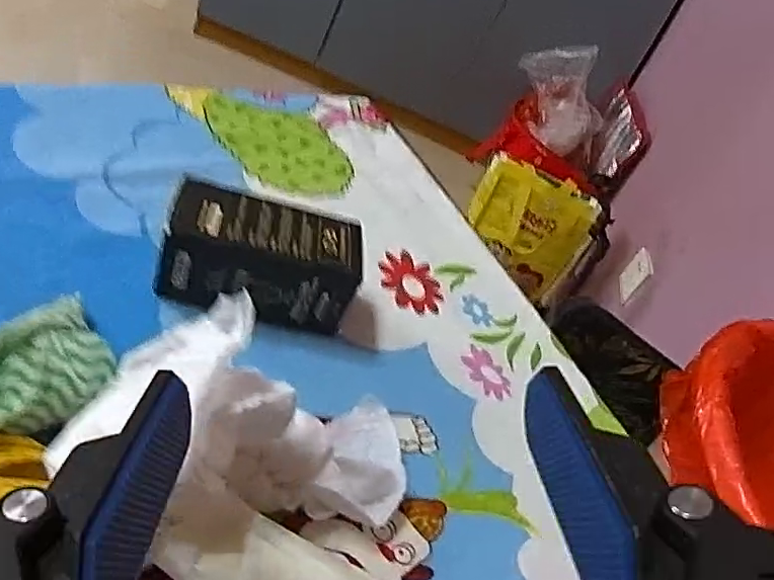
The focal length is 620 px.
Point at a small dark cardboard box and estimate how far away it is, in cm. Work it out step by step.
Pixel: (297, 260)
Opposite edges: (167, 235), (358, 285)
Size in pixels = sqrt((358 - 167)^2 + (285 - 235)^2) = 197 px
True size ≈ 8.1 cm
Distance = focal length * true size / size in pixels = 620 * 8.1 / 197 = 25.5 cm
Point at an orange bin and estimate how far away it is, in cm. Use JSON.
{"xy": [758, 416], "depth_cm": 41.2}
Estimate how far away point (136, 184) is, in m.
0.308
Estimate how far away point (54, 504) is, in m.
0.072
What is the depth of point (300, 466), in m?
0.195
